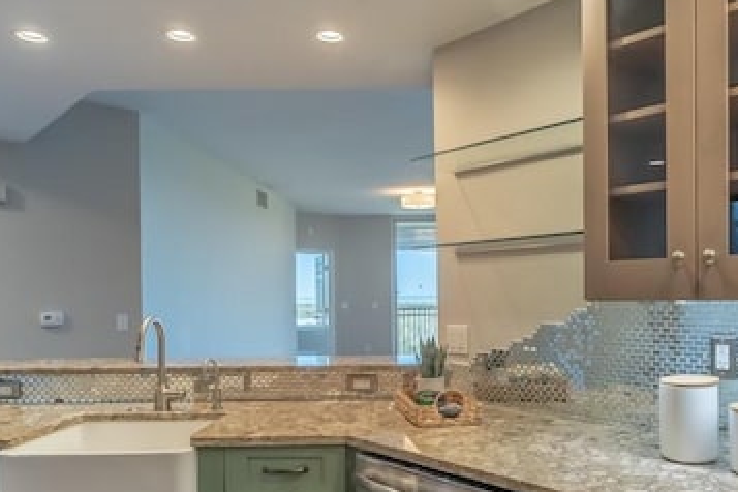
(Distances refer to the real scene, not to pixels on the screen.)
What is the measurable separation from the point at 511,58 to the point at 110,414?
1.92 meters

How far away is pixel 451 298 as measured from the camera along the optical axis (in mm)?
2536

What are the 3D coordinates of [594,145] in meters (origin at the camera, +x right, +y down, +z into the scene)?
(0.58, -0.26, 1.64)

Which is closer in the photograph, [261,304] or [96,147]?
[96,147]

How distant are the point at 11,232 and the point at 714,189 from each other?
171 inches

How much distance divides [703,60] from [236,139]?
4.58 metres

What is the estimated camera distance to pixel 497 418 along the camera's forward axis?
2030 mm

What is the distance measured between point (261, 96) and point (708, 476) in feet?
11.9

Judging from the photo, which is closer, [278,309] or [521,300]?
[521,300]

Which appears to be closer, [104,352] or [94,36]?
[94,36]

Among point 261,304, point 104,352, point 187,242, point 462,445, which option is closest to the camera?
point 462,445

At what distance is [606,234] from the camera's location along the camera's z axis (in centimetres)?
160

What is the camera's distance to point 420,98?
4.26 meters

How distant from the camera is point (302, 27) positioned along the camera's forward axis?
251 cm

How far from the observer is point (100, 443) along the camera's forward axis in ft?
7.88

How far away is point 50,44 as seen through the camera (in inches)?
110

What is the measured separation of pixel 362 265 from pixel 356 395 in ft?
24.7

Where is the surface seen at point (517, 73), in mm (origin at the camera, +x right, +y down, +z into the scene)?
(538, -610, 2324)

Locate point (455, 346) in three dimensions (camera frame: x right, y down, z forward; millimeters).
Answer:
(343, 392, 2483)

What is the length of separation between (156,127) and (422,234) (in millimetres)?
5581

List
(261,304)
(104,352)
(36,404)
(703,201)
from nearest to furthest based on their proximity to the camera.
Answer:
(703,201) < (36,404) < (104,352) < (261,304)

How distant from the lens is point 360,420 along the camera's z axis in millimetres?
2093

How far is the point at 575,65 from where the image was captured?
2.11 m
